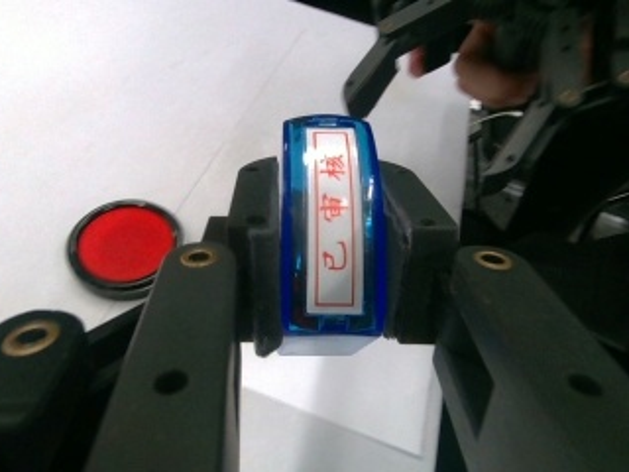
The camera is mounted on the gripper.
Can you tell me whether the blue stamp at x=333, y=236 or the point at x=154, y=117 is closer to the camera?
the blue stamp at x=333, y=236
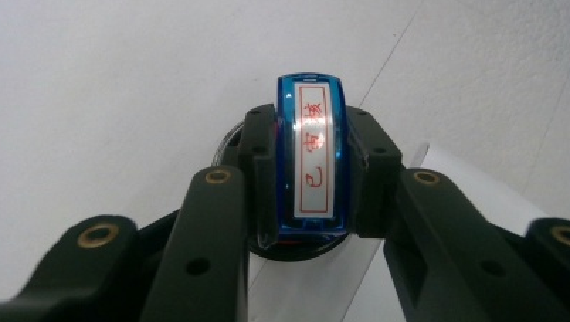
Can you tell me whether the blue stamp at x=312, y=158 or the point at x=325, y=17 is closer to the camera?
the blue stamp at x=312, y=158
